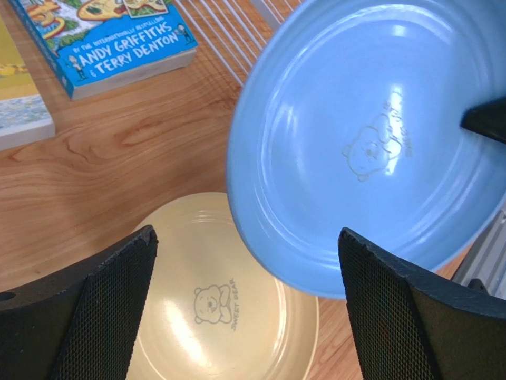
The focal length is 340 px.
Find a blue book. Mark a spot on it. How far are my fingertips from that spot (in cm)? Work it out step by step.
Where the fingertips would meet: at (245, 237), depth ≈ 14.9 cm
Blue book: at (113, 43), depth ≈ 30.4 cm
Ahead = object depth − fingertip depth = 30.4 − 14.9 = 15.5 cm
Right of the fingertips ≈ -12.0 cm
Down from the fingertips ≈ -15.3 cm
Distance = √(ahead² + right² + down²) = √(15.5² + (-12.0)² + (-15.3)²) = 24.9 cm
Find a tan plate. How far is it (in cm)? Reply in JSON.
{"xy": [230, 323], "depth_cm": 30.0}
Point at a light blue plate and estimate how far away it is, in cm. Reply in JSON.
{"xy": [354, 156], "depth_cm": 20.5}
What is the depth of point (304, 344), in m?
0.323
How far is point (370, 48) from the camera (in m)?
0.181
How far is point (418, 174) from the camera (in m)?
0.226
